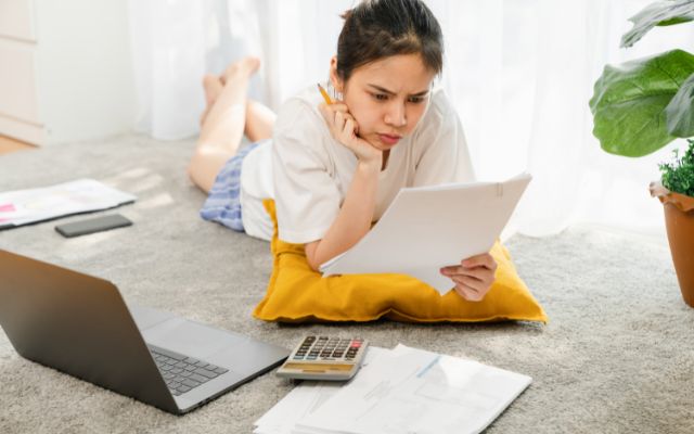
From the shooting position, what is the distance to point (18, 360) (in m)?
1.58

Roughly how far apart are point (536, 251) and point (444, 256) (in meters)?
0.63

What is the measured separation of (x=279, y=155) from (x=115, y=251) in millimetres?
608

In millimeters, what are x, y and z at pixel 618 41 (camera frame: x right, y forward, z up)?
(627, 2158, 404)

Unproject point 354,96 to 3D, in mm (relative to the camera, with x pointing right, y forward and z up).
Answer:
(12, 1562, 202)

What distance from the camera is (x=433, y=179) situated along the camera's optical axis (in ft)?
5.80

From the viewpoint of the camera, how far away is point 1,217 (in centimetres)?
232

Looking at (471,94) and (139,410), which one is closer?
(139,410)

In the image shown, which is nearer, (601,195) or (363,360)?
(363,360)

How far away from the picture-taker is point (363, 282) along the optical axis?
5.55ft

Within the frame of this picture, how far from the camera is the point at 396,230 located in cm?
143

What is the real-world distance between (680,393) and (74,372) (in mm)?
961

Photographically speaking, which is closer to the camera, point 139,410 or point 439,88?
point 139,410

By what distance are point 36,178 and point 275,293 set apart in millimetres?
1304

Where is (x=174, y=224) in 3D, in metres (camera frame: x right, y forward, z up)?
(-0.43, 2.34, -0.02)

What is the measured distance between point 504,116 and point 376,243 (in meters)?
1.00

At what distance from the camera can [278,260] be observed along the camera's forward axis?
1.83m

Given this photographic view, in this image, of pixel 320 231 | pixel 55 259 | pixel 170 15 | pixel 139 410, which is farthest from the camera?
pixel 170 15

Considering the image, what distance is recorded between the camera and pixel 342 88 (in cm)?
161

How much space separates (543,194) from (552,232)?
93 millimetres

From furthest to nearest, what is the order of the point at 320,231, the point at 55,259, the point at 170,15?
the point at 170,15 > the point at 55,259 > the point at 320,231

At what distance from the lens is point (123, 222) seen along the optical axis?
2.31 metres

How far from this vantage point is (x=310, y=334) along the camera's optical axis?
1.62m
